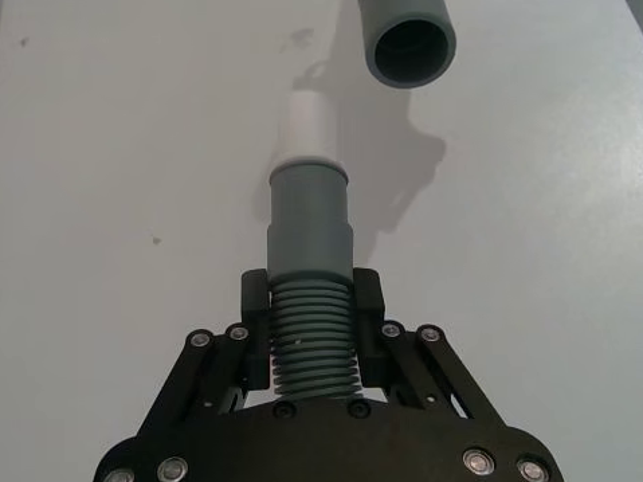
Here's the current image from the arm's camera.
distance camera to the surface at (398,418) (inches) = 4
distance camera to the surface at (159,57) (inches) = 17
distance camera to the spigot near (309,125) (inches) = 7
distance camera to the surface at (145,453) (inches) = 4
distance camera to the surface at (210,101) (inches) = 15
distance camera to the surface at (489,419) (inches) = 5
